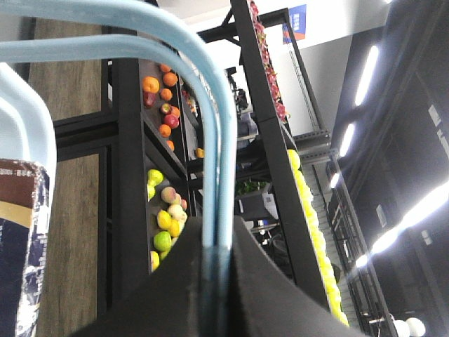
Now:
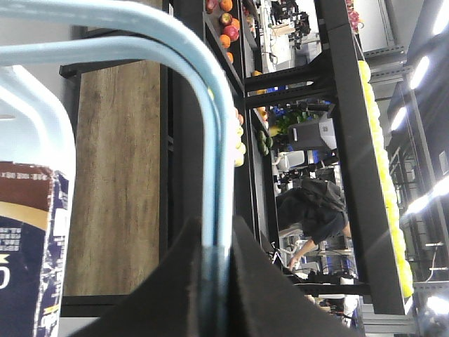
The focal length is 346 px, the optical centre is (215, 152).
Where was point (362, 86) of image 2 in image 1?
[292, 172]
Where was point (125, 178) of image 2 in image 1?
[58, 287]
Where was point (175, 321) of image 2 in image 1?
on the gripper
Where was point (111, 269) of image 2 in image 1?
out of view
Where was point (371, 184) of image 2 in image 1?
[311, 271]
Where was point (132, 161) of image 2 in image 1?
[67, 267]
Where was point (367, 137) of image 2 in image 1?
[302, 223]
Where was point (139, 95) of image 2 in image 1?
[76, 193]
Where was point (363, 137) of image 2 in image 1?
[298, 223]
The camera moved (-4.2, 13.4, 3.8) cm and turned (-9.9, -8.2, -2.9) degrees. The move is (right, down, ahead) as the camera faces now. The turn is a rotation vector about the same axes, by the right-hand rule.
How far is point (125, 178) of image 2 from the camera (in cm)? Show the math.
Same point in image 1: (58, 287)
Lens distortion: small
With the camera's turn undone = (58, 287) rotated by (9.9, 8.2, 2.9) degrees = (116, 211)
Shift in y = 211 − 178 = 33 px
Pixels from centre = 211 − 152 = 59 px
Depth = (focal length × move down − pixels from centre × move ahead) ÷ shift = (346 × 13.4 − 59 × 3.8) ÷ 33 = (4636.4 − 224.2) ÷ 33 = 4412.2 ÷ 33 = 133.7 cm
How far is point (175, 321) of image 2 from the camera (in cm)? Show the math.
Same point in image 1: it moves with the camera, so can't triangulate
Depth ≈ 6.1 cm
